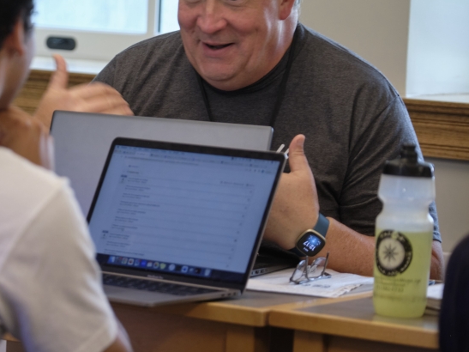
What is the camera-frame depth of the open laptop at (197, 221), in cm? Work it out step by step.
Edges: (87, 221), (266, 221)
Physical size parallel to the image plane ≈ 28.1 cm
Apparent size = 266 − 87 = 179 px
Focal length ≈ 2490 px
Depth = focal length × physical size ÷ apparent size = 2490 × 28.1 ÷ 179 = 390.9 cm
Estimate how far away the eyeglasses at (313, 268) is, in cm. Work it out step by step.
Edges: (289, 281), (330, 274)
Physical size parallel to the image plane ≈ 6.8 cm
Apparent size = √((330 − 289)² + (281 − 274)²) = 42 px
Depth = focal length × physical size ÷ apparent size = 2490 × 6.8 ÷ 42 = 403.1 cm
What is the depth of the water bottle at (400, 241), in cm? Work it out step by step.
Edges: (408, 144), (400, 317)
Physical size parallel to the image plane ≈ 25.9 cm
Apparent size = √((408 − 400)² + (317 − 144)²) = 173 px
Depth = focal length × physical size ÷ apparent size = 2490 × 25.9 ÷ 173 = 372.8 cm
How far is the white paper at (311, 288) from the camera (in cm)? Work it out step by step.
Edges: (248, 280), (372, 285)
Physical size parallel to the image plane ≈ 19.8 cm
Apparent size = √((372 − 248)² + (285 − 280)²) = 124 px
Depth = focal length × physical size ÷ apparent size = 2490 × 19.8 ÷ 124 = 397.6 cm
